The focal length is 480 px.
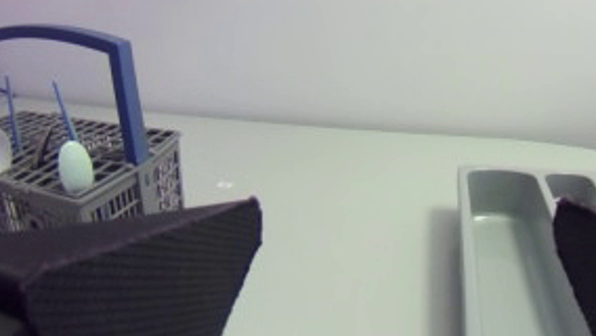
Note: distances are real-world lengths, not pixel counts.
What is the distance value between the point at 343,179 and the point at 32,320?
569 mm

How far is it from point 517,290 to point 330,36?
1.765 feet

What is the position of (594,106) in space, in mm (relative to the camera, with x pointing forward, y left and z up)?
(703, -507, 95)

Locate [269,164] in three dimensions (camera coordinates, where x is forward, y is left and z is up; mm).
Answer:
(661, 39, 4)

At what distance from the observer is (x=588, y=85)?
69.3cm

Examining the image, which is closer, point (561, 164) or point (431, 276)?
point (431, 276)

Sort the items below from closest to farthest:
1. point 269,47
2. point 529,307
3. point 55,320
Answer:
point 55,320
point 529,307
point 269,47

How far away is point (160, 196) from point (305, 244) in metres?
0.153

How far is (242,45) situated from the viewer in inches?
32.33

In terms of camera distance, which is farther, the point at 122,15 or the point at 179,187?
the point at 122,15

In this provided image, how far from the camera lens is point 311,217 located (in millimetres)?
521

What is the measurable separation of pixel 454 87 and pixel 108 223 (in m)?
0.754

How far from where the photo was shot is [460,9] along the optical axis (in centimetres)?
70.5

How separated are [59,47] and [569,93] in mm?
1022

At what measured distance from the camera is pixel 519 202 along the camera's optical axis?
0.474 metres

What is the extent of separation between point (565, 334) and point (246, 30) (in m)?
0.689

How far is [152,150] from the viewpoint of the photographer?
1.238ft

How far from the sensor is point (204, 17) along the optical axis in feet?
2.692

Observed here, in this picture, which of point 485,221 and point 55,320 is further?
point 485,221

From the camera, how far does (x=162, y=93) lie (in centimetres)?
89.8

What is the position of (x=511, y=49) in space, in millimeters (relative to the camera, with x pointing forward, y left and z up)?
(708, -346, 191)

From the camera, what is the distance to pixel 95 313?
0.191 ft

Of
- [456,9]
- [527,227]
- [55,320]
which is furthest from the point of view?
[456,9]
